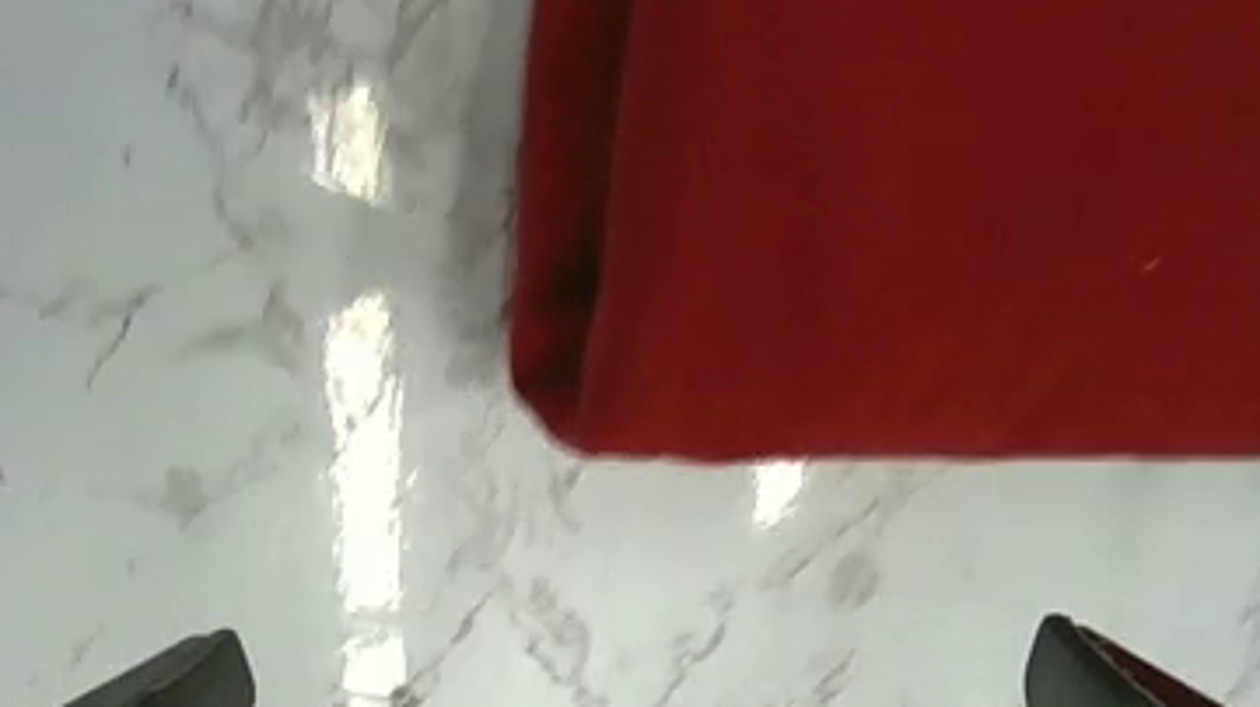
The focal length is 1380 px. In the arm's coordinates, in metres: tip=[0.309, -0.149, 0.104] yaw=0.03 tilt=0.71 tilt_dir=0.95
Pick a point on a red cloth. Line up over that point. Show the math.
Red cloth: at (1013, 8)
Where the gripper would land: (391, 452)
Offset right in the image ~ 0.101 m
Offset up in the image ~ 0.067 m
Image right, in the arm's axes = (cos(yaw), sin(yaw)) = (cos(0.03), sin(0.03)) = (1.000, 0.030)
Image up, in the arm's axes = (-sin(yaw), cos(yaw)) = (-0.030, 1.000)
Move = offset right * image right + offset up * image up = 0.101 * (1.000, 0.030) + 0.067 * (-0.030, 1.000) = (0.099, 0.070) m
Target = tip + move = (0.309, -0.149) + (0.099, 0.070) = (0.408, -0.079) m
Distance to move = sqrt(0.099**2 + 0.070**2) = 0.121 m
Already lined up (within 0.02 m)? 0.121 >= 0.02, so no
